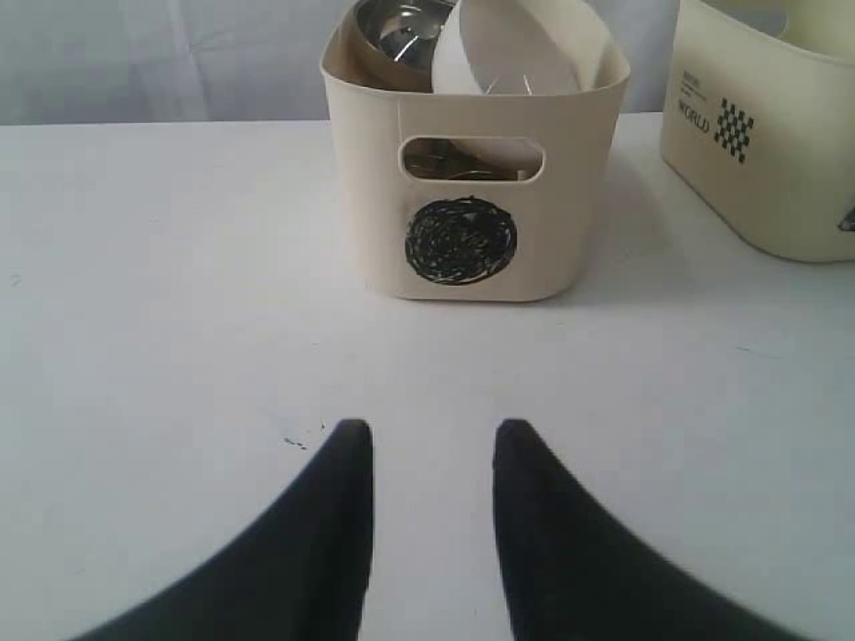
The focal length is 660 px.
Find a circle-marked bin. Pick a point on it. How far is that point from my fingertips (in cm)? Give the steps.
Where the fingertips would meet: pixel (434, 465), depth: about 12.0 cm
Circle-marked bin: pixel (432, 239), depth: about 39.0 cm
Ahead = object depth - fingertip depth = 39.0 - 12.0 = 27.0 cm
Right of the fingertips: about 0.2 cm
Down from the fingertips: about -6.2 cm
Total distance = sqrt(ahead^2 + right^2 + down^2) = sqrt(27.0^2 + 0.2^2 + (-6.2)^2) = 27.7 cm
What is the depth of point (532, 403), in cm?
35.7
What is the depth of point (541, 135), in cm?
34.5
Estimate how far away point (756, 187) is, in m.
0.47
